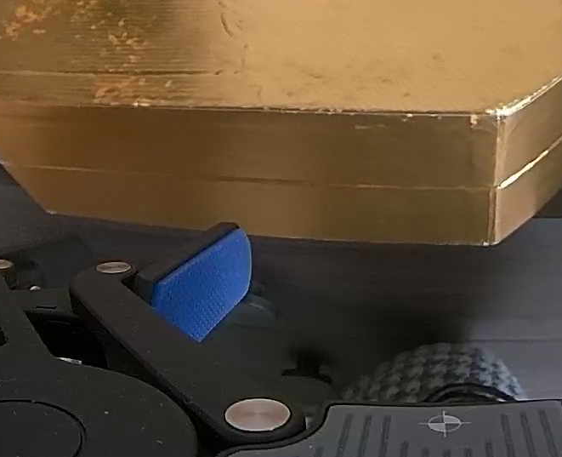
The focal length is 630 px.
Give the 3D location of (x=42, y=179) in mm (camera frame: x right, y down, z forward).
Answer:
(-112, -17, 282)

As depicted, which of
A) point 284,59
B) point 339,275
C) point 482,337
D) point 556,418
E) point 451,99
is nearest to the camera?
point 556,418

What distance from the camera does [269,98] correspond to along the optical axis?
0.200 meters

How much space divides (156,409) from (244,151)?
0.163 m

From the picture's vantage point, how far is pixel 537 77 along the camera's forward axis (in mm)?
179

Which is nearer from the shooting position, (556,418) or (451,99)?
(556,418)

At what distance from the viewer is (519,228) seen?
0.269 m

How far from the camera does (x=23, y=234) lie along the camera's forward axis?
1.269 feet

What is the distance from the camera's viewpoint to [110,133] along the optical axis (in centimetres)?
23.3

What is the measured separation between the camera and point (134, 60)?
221 millimetres

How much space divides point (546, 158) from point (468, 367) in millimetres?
196

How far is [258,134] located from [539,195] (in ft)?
0.384

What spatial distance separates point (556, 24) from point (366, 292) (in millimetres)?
219

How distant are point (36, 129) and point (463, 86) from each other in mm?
167

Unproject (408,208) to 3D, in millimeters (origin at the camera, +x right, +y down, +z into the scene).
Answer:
(48, -8, 236)

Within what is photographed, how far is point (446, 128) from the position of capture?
18.9 cm

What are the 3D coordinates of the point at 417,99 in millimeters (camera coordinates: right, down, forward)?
(41, -39, 187)

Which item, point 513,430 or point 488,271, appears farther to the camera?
point 488,271

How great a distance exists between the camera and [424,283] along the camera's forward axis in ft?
1.150

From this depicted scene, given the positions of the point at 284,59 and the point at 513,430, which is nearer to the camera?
the point at 513,430

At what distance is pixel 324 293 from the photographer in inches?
15.18

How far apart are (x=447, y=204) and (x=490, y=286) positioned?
12.9cm

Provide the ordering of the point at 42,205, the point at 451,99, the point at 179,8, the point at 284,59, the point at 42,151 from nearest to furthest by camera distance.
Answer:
the point at 451,99 < the point at 284,59 < the point at 179,8 < the point at 42,151 < the point at 42,205
